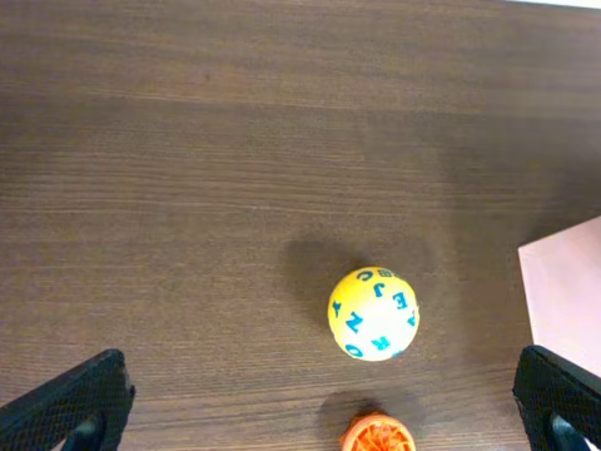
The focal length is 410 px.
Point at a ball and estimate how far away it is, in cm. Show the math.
Location: (373, 317)
Opposite edges: (373, 267), (373, 360)
Apparent size = 360 - 267 = 93 px
Physical size ≈ 6.3 cm
Distance from the camera = focal length × physical size / apparent size = 410 × 6.3 / 93 = 27.8 cm
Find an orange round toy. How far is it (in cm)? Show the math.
Location: (377, 432)
Opposite edges: (347, 432), (408, 432)
Apparent size = 408 - 347 = 61 px
Physical size ≈ 4.4 cm
Distance from the camera = focal length × physical size / apparent size = 410 × 4.4 / 61 = 29.6 cm
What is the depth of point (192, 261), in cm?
32.9
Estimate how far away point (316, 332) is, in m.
0.326
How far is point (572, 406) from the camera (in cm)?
7.5
